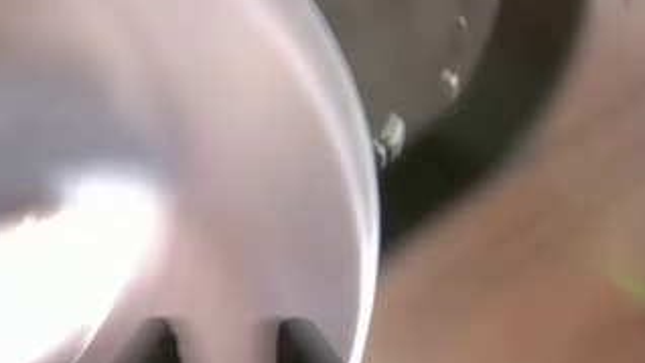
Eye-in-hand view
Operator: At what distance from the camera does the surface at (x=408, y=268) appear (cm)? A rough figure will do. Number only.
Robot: 17
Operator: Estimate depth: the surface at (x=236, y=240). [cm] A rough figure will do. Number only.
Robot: 13
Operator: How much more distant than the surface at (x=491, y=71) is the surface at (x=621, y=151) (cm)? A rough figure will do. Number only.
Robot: 5
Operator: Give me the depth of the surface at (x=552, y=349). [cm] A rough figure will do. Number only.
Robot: 22
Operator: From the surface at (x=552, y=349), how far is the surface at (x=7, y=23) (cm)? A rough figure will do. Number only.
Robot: 19
